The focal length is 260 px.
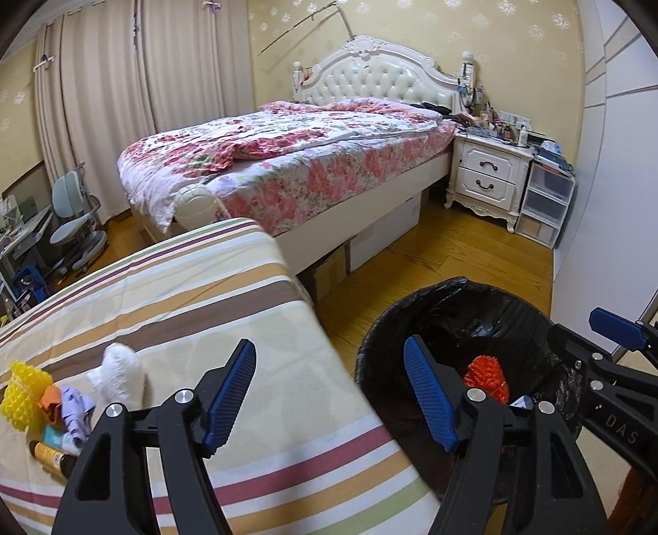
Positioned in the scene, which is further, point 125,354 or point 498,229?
point 498,229

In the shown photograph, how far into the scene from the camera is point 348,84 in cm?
199.9

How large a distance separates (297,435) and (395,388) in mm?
208

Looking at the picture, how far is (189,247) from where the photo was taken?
297 millimetres

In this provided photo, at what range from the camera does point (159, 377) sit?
15.4cm

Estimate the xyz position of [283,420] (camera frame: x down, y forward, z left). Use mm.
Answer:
(91, 136, 27)

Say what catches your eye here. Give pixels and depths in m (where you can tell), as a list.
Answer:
- white wad (120, 374): 0.120 m
- white nightstand (489, 177): 1.367 m
- floral cover (283, 160): 0.657 m
- small bottle (53, 456)
- striped table (197, 297): 0.223 m
- yellow net (23, 396)

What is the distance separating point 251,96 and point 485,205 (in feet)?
9.161

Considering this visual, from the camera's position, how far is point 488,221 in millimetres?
1561

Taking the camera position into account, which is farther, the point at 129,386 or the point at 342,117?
the point at 342,117

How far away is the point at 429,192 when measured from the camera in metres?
1.812

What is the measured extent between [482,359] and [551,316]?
1000mm

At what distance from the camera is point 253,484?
0.335 feet

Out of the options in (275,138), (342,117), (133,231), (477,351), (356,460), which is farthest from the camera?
(133,231)

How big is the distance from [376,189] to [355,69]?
1.720m

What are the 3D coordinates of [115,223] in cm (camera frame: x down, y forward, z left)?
(-47.1, 201.3, 217.8)

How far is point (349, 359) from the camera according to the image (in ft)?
2.843

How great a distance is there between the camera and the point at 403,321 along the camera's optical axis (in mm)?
305
